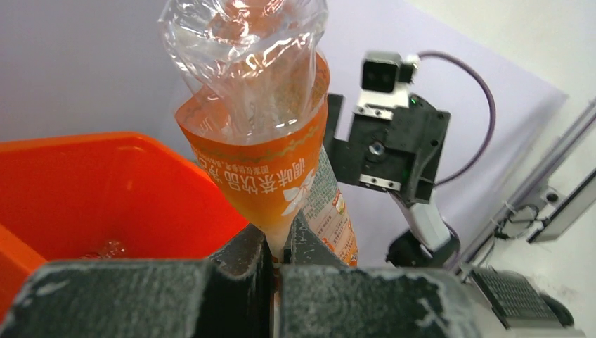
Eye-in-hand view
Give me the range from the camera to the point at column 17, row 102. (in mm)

About 558 millimetres.

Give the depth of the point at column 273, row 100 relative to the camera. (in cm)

That's 7.8 centimetres.

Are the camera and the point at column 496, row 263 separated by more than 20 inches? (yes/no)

yes

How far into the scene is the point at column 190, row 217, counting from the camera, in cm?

53.8 centimetres, roughly.

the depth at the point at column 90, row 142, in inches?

Depth: 17.8 inches.

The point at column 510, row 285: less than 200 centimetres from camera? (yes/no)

yes

